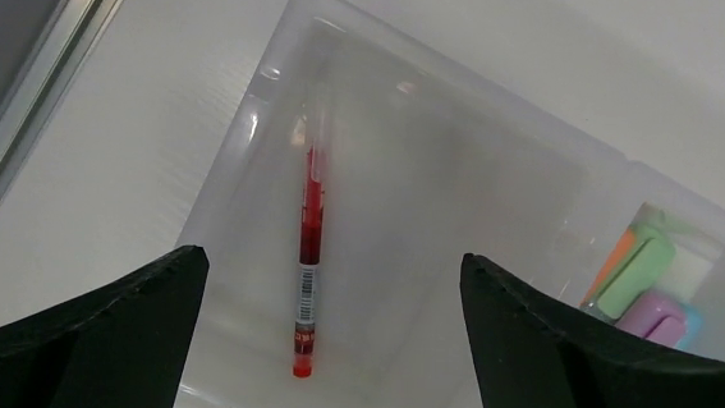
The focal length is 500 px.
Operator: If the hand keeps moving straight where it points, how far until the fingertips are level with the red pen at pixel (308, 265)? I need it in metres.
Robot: 0.049 metres.
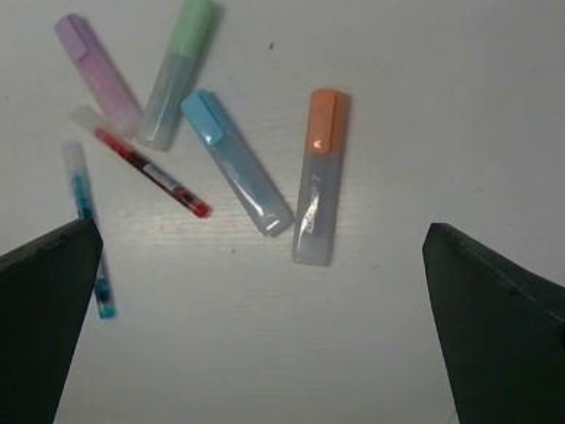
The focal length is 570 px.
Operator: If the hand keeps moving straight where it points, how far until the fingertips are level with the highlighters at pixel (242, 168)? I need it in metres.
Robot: 0.172 metres.
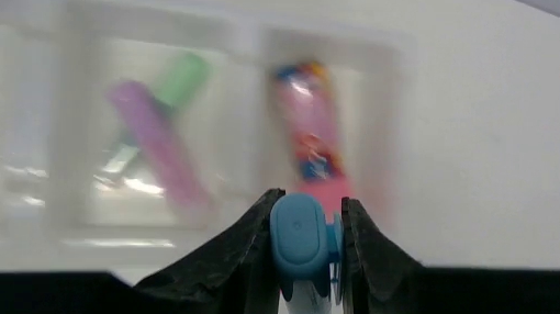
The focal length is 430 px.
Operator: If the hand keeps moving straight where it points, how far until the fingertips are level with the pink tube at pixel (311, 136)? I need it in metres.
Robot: 0.140 metres.
